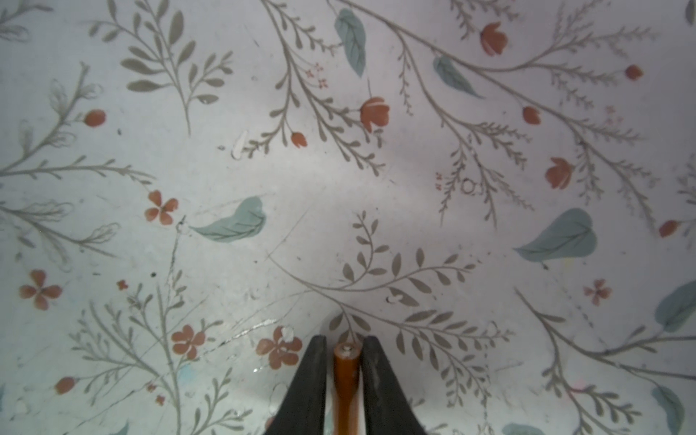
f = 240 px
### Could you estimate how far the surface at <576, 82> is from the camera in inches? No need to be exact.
4

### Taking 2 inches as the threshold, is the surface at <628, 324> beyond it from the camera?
Yes.

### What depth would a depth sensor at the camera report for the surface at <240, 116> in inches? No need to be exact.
4

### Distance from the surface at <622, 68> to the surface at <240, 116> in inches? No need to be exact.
6

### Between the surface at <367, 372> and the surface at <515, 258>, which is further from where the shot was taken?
surface at <515, 258>

